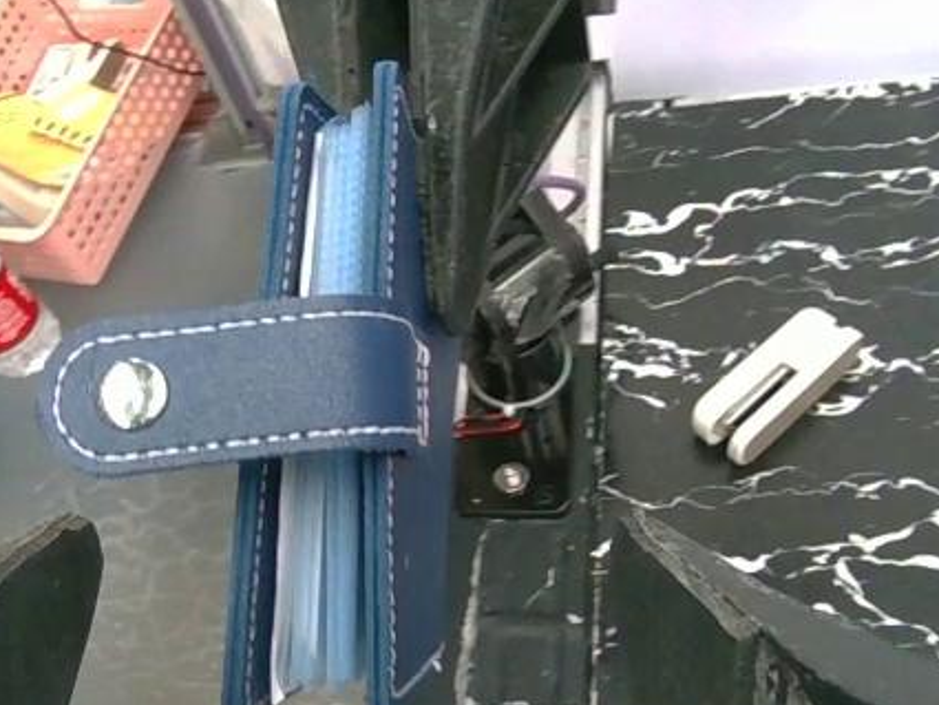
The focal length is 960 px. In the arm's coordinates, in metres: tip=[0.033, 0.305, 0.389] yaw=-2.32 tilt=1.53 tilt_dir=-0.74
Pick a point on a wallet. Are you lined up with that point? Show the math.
Wallet: at (297, 383)
Spot straight below the gripper: (348, 534)
Gap right in the picture: about 0.002 m
Gap up in the picture: about 0.006 m
Picture right, in the arm's axes = (cos(yaw), sin(yaw)) = (cos(-2.32), sin(-2.32)) = (-0.681, -0.732)
Picture up, in the arm's axes = (-sin(yaw), cos(yaw)) = (0.732, -0.681)
Move = gap right * picture right + gap up * picture up = 0.002 * (-0.681, -0.732) + 0.006 * (0.732, -0.681) = (0.003, -0.006) m
Goal = tip + move = (0.033, 0.305) + (0.003, -0.006) = (0.036, 0.299) m
Length of the move = sqrt(0.003^2 + (-0.006)^2) = 0.007 m
Lined up (within 0.02 m)? 0.007 < 0.02, so yes
